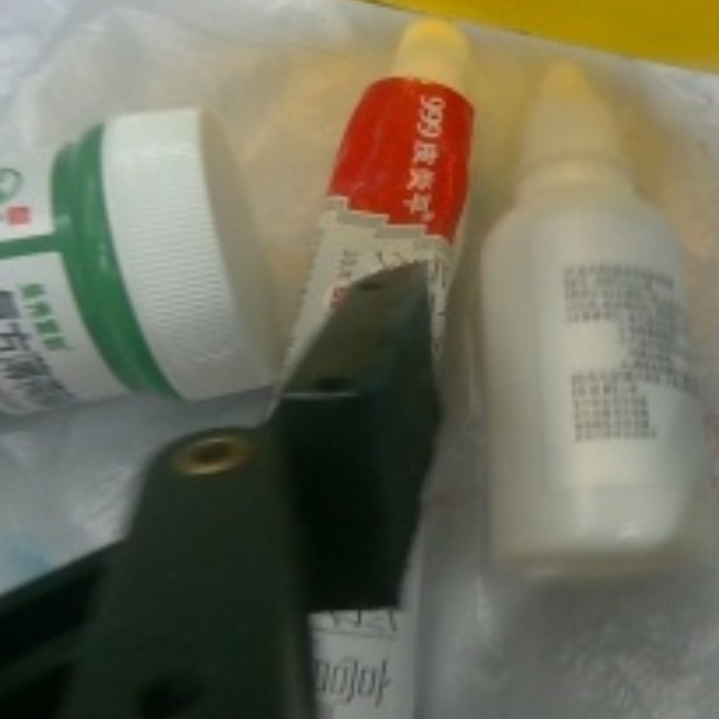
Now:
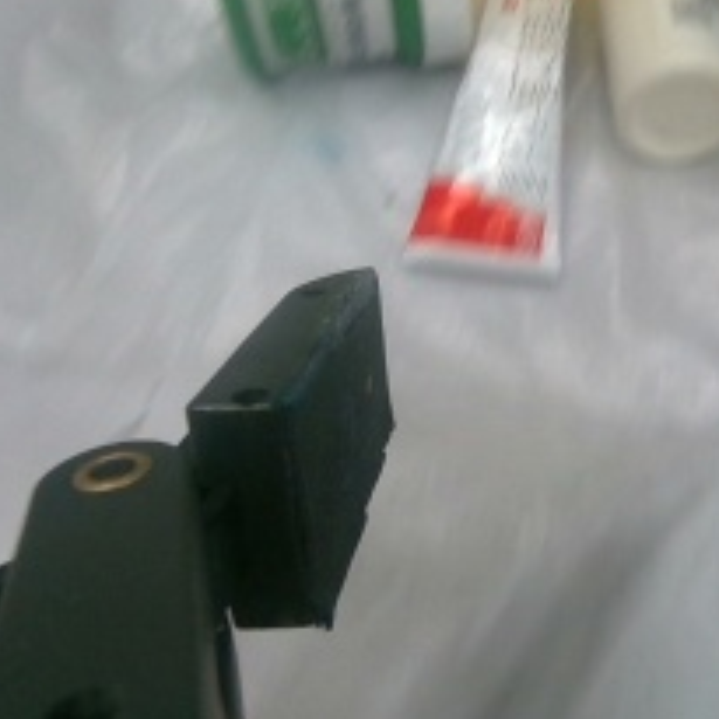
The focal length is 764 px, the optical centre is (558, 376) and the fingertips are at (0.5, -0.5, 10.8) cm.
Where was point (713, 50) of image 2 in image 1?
[652, 479]
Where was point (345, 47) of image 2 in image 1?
[32, 402]
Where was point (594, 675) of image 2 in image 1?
out of view
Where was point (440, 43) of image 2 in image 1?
[198, 385]
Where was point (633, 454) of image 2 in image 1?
out of view
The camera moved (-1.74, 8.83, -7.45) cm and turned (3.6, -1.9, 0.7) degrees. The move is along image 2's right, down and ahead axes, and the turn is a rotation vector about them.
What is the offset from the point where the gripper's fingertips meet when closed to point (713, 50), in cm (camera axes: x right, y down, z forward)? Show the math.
Match in image 1: (652, 479)
Lens distortion: small
Corrected for the turn = (652, 479) rotated by (-3.6, 1.9, -0.7) degrees = (681, 528)
Disparity in y = 528 − 50 = 478 px
Pixels from centre = 528 − 376 = 152 px
Depth = (focal length × move down − pixels from centre × move ahead) ÷ disparity = (764 × 8.83 − 152 × (-7.45)) ÷ 478 = (6746.12 − (-1132.4)) ÷ 478 = 7878.52 ÷ 478 = 16.5 cm
Right of the camera = (x − centre x) × depth ÷ focal length = (713 − 558) × 16.5 ÷ 764 = 3.3 cm
Down from the camera = (y − centre y) × depth ÷ focal length = (50 − 376) × 16.5 ÷ 764 = -7.0 cm
Offset = (right, down, depth) − fingertips = (3.3, -7.0, 16.5) − (0.5, -0.5, 10.8) = (2.8, -6.5, 5.7) cm
Between the fingers? no
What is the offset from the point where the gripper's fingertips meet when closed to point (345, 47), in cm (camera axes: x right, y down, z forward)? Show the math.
Match in image 1: (32, 402)
Lens distortion: small
Corrected for the turn = (32, 402) rotated by (-3.6, 1.9, -0.7) degrees = (67, 455)
Disparity in y = 455 − 47 = 408 px
Pixels from centre = 455 − 376 = 79 px
Depth = (focal length × move down − pixels from centre × move ahead) ÷ disparity = (764 × 8.83 − 79 × (-7.45)) ÷ 408 = (6746.12 − (-588.55)) ÷ 408 = 7334.67 ÷ 408 = 18.0 cm
Right of the camera = (x − centre x) × depth ÷ focal length = (345 − 558) × 18.0 ÷ 764 = -5.0 cm
Down from the camera = (y − centre y) × depth ÷ focal length = (47 − 376) × 18.0 ÷ 764 = -7.8 cm
Offset = (right, down, depth) − fingertips = (-5.0, -7.8, 18.0) − (0.5, -0.5, 10.8) = (-5.5, -7.3, 7.2) cm
Between the fingers? no
